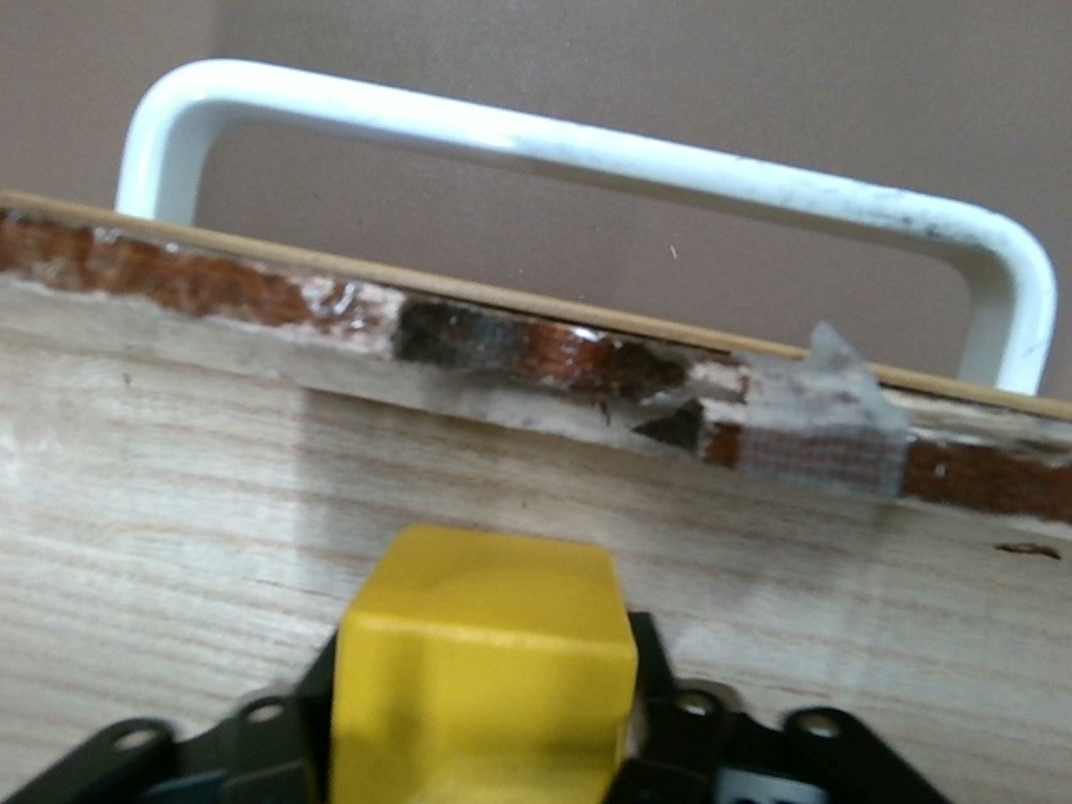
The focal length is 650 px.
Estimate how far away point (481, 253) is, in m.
0.254
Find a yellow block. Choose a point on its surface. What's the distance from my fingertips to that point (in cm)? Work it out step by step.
Where the fingertips would meet: at (497, 640), depth ~ 16.4 cm
Yellow block: at (486, 670), depth ~ 10.7 cm
Ahead = object depth - fingertip depth = 10.7 - 16.4 = -5.7 cm
Right of the fingertips ~ 0.2 cm
Down from the fingertips ~ -1.6 cm
Distance = sqrt(ahead**2 + right**2 + down**2) = sqrt((-5.7)**2 + 0.2**2 + (-1.6)**2) = 5.9 cm
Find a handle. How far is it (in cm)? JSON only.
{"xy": [203, 99], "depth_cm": 11.1}
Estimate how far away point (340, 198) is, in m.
0.252
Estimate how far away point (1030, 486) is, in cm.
7.9
